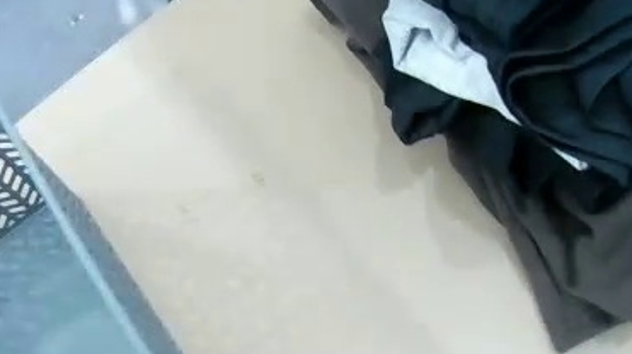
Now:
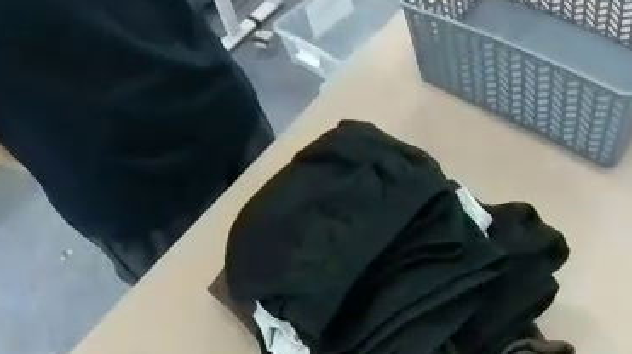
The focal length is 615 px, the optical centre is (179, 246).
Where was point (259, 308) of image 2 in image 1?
[400, 0]
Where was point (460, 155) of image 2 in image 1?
out of view
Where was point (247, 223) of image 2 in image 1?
out of view
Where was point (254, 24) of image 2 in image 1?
out of view
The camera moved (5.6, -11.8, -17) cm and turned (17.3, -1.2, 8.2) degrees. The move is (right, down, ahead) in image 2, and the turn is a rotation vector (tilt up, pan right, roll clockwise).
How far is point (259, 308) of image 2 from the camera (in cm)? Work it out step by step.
In image 1: (400, 0)
Lens distortion: too large to triangulate
Estimated depth ≈ 55.1 cm
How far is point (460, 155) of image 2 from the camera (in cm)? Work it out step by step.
In image 1: out of view, so can't triangulate
Estimated depth ≈ 64.2 cm
